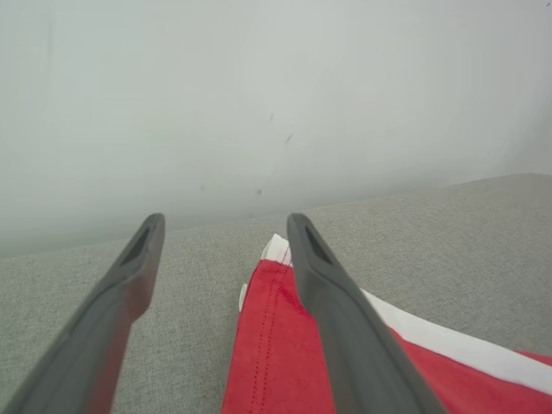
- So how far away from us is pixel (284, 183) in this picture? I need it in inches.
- about 18.6 inches
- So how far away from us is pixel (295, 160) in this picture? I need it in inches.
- about 17.7 inches
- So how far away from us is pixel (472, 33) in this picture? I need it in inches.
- about 16.6 inches
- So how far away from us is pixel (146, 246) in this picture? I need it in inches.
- about 3.3 inches
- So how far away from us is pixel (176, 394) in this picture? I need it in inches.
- about 6.6 inches
